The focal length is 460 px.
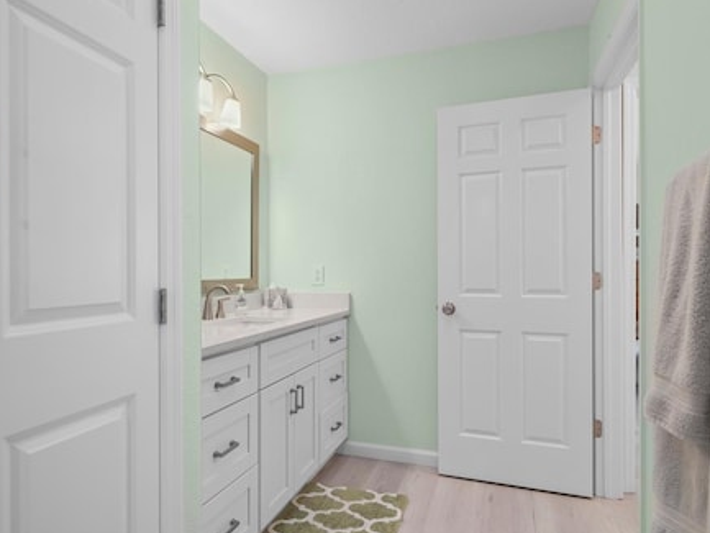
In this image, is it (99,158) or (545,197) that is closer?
(99,158)

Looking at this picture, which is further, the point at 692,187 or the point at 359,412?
the point at 359,412

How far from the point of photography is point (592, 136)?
89.4 inches

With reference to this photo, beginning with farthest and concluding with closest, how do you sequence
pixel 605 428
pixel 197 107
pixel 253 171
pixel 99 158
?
1. pixel 253 171
2. pixel 605 428
3. pixel 197 107
4. pixel 99 158

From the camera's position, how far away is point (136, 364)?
3.70ft

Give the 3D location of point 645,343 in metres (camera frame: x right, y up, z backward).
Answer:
(0.92, -0.24, -1.47)

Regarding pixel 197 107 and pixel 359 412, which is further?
pixel 359 412

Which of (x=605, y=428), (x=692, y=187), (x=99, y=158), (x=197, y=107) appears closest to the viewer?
(x=692, y=187)

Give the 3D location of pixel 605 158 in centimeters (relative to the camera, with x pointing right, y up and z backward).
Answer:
(122, 53, -225)

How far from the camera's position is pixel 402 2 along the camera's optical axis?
2.19m

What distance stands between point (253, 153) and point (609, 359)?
225 centimetres

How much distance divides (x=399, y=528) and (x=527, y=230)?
1.54 meters

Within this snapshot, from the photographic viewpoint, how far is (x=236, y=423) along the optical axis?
1660 millimetres

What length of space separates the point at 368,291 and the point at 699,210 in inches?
83.1

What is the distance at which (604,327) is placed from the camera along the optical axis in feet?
7.40

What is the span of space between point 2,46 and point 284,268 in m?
2.18

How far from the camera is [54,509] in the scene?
37.0 inches

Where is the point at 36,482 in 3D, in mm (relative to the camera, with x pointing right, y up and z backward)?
(-628, -426, -903)

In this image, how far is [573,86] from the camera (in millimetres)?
2434

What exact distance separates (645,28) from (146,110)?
1.54 meters

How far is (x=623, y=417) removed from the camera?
226 cm

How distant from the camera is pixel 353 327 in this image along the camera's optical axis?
9.29 ft

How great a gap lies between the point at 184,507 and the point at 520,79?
2.51 metres
